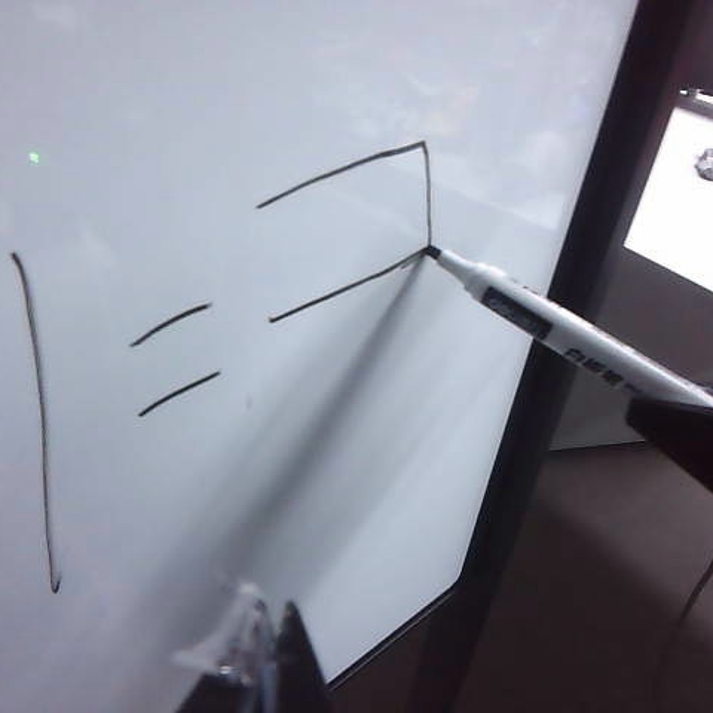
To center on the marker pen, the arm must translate right.
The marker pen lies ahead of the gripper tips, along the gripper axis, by one hundred sixty-four millimetres.
